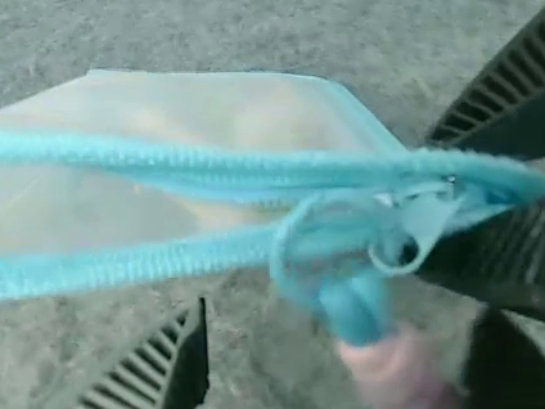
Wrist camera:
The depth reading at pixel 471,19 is 29.7 cm.
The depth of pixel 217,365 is 21.1 cm.
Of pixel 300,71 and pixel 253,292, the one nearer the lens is pixel 253,292.
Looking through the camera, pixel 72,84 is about 32.9 cm away.
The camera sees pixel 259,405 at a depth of 19.9 cm.
